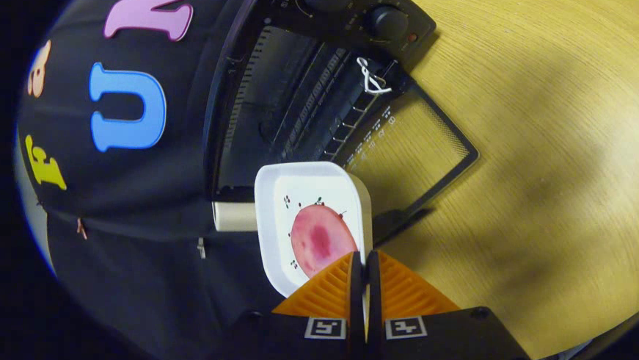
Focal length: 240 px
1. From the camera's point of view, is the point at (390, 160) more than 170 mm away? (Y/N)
Y.
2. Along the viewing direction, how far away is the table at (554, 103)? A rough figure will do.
Approximately 110 mm.
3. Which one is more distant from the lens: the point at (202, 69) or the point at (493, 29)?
The point at (202, 69).
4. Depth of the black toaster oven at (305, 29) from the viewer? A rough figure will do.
Approximately 156 mm.
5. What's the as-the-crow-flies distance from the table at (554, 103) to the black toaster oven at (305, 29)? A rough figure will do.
Approximately 215 mm.
